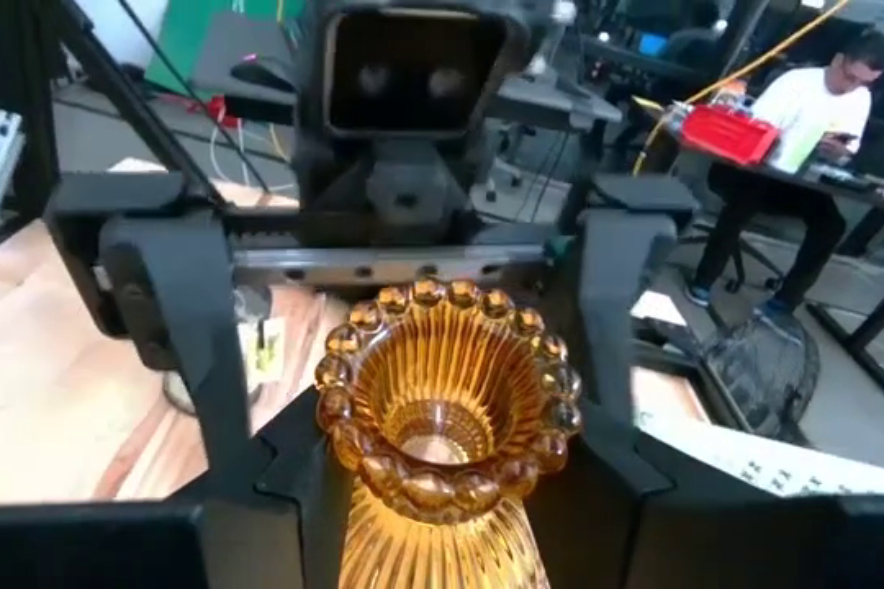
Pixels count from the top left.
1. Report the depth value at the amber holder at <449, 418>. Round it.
9 cm
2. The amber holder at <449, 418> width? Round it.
4 cm
